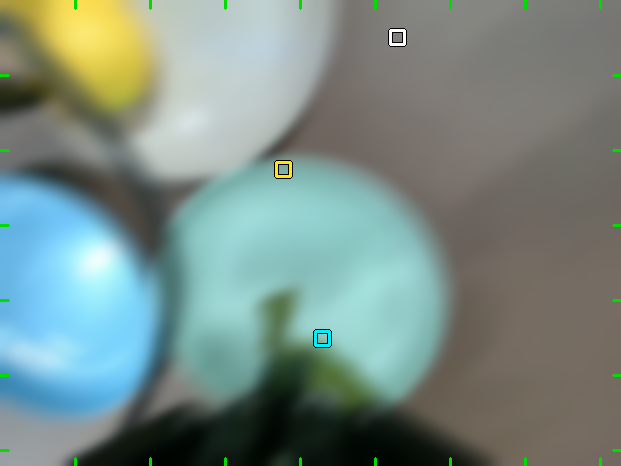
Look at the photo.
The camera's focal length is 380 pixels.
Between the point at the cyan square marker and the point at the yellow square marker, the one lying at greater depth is the point at the cyan square marker.
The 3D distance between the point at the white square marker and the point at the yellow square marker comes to 104 mm.
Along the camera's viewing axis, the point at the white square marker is 222 mm out.
